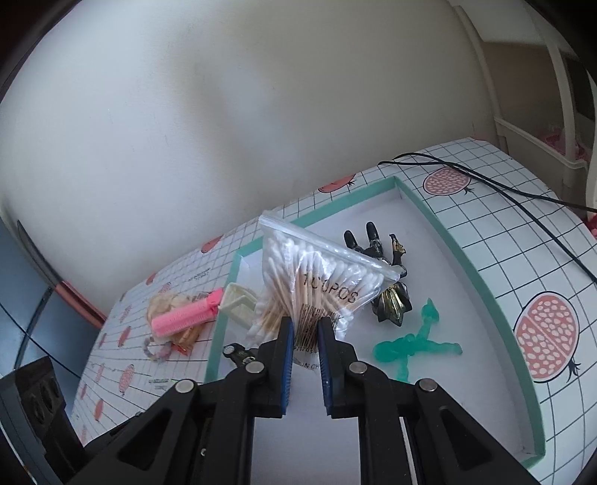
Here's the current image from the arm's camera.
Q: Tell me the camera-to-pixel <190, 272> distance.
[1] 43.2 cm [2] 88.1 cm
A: 1
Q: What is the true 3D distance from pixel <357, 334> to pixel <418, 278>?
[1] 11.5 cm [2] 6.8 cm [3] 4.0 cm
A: 2
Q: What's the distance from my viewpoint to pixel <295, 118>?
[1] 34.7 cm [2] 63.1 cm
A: 1
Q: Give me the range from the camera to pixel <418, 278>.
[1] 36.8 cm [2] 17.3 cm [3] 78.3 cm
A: 2
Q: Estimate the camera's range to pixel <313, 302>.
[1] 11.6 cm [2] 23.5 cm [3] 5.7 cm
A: 1
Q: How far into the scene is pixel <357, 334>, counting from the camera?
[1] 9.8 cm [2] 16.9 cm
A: 2
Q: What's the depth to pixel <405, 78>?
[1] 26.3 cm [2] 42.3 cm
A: 1
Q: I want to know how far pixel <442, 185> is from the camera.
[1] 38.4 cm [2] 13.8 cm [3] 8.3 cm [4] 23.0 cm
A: 4
